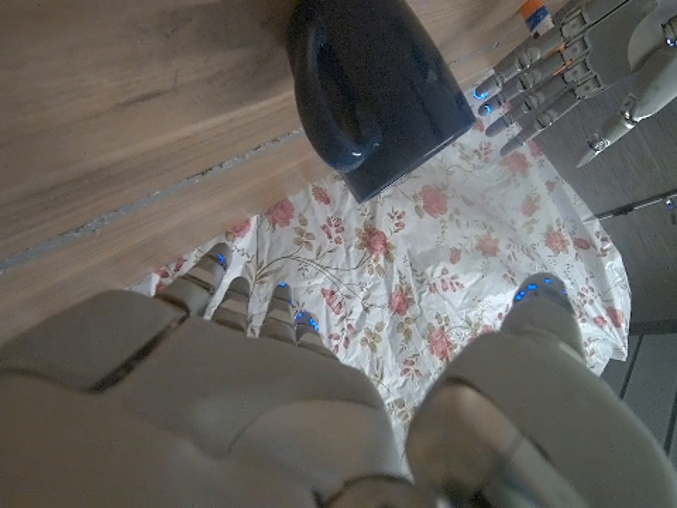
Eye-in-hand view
**Between point (x=140, y=230) and the mug @ (x=375, y=78), how far is it, in centimeters?**
26.9

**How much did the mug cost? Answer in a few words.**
Can't tell from the photo.

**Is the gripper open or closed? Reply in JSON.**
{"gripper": "open"}

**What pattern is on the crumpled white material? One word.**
Floral

**Checking: how far is point (x=195, y=117) from my camera right now, in centimeters?**
20.7

**Estimate depth: point (x=206, y=158). [centimeters]**
26.5

**how far away is the mug @ (x=375, y=78) from the camera in this shot
[centimeters]**
16.5

